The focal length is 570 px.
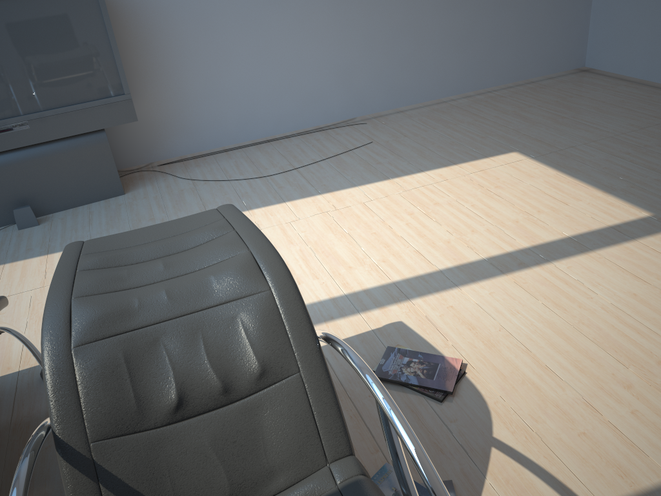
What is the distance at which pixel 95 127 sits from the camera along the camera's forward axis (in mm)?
4005

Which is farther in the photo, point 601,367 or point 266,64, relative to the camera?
point 266,64

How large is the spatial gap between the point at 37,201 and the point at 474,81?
12.9 feet

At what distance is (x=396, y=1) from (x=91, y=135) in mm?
2715

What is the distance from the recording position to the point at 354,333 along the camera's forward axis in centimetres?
252

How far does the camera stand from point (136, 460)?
4.65 ft

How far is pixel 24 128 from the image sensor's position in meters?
3.81

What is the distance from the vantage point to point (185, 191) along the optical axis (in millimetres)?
4165

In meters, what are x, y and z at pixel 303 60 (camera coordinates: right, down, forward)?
(-0.22, -1.56, 4.77)

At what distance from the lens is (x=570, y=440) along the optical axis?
1.90m

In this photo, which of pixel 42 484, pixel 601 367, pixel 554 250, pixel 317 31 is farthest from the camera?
pixel 317 31

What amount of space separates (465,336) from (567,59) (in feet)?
14.4

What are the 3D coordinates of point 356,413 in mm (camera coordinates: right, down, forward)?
(96, 610, 2108)

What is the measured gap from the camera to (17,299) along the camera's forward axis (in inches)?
121

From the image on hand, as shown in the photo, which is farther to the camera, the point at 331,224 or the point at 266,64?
the point at 266,64

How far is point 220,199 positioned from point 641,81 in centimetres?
402

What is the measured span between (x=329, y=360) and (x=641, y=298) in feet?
4.60

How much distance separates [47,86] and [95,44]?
0.42 m

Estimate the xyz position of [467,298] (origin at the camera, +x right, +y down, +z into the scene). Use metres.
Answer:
(0.64, 0.23, 2.66)

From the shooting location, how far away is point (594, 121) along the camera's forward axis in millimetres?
4524

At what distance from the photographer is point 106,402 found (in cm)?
145

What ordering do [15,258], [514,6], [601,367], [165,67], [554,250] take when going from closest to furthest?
[601,367] < [554,250] < [15,258] < [165,67] < [514,6]

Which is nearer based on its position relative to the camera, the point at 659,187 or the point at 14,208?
the point at 659,187
